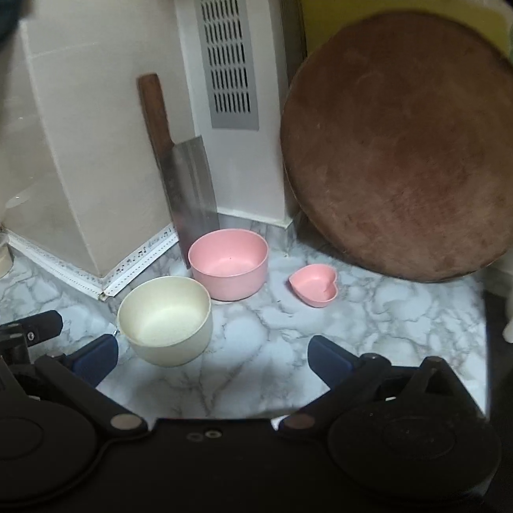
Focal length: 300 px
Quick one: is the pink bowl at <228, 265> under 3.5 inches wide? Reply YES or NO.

NO.

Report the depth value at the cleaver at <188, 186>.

About 42.8 centimetres.

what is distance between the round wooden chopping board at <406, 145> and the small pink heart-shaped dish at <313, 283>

About 23.2 centimetres.

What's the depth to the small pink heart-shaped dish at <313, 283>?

About 40.7 centimetres.

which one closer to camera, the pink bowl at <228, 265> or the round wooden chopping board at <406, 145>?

The round wooden chopping board.

